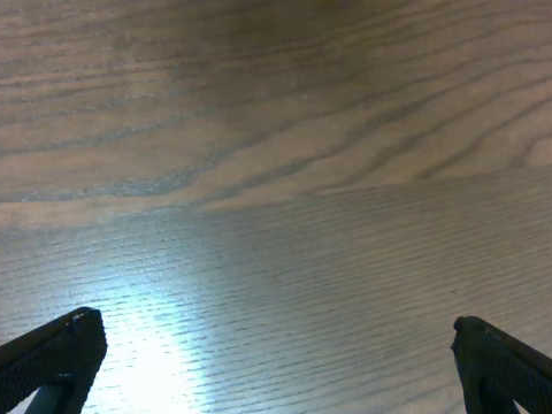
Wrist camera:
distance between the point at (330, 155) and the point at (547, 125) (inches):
6.1
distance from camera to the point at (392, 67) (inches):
9.2
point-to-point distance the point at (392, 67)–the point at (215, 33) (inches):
4.4
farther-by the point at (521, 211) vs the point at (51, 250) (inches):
1.6
